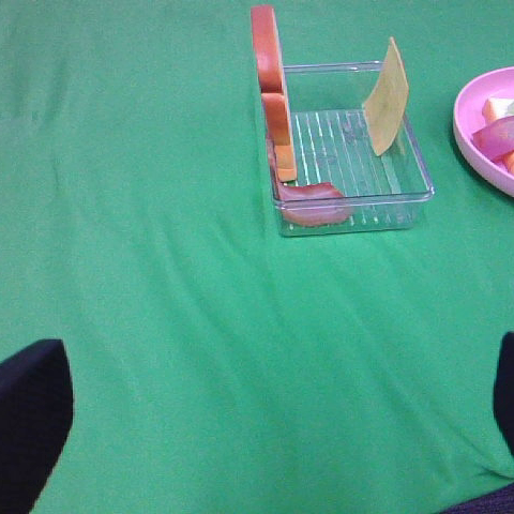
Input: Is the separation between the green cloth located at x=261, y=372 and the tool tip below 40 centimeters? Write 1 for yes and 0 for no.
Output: 1
